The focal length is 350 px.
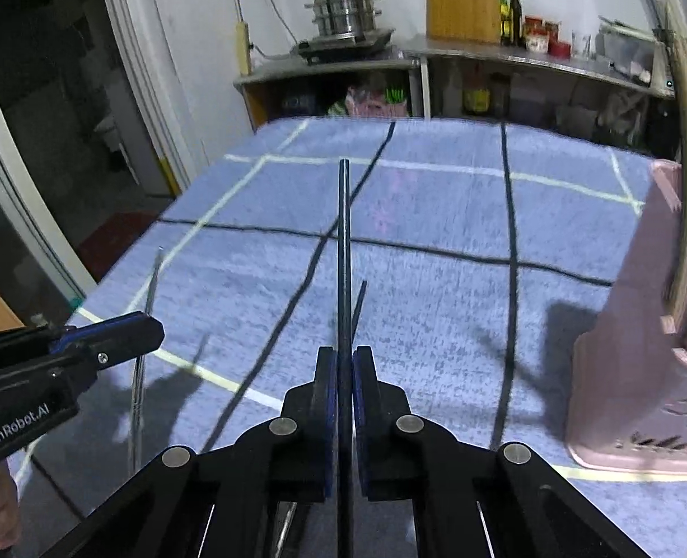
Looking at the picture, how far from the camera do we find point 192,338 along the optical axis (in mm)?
255

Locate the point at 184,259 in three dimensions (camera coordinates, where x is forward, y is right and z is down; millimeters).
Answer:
(327, -163, -19)

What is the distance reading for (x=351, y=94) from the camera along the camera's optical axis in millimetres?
1173

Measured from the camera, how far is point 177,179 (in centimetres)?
127.2

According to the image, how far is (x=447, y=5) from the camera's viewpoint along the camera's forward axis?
1.040 m

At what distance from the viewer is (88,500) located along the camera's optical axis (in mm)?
159

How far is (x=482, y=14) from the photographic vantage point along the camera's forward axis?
99.4 centimetres

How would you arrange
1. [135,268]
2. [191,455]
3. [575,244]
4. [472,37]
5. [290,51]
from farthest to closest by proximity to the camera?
[290,51]
[472,37]
[135,268]
[575,244]
[191,455]

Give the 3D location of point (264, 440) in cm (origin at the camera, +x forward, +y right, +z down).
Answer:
(7.3, -1.8, 3.8)

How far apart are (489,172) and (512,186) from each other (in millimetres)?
38

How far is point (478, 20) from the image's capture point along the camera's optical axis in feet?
3.348

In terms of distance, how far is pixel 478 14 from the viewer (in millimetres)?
1002

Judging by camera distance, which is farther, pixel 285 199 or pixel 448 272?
pixel 285 199

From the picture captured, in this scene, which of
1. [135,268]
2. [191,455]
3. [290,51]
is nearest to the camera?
[191,455]

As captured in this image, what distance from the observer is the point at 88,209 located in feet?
7.028

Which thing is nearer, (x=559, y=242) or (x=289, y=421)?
(x=289, y=421)

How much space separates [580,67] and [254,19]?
129.8 centimetres

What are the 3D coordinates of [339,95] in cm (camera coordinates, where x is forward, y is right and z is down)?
(126.3, -1.4, -74.3)

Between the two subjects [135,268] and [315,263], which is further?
[135,268]

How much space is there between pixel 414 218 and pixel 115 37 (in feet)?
4.410

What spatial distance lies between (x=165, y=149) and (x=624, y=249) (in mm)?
1423

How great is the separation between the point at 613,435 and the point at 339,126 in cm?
52.1

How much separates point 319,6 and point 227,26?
367mm
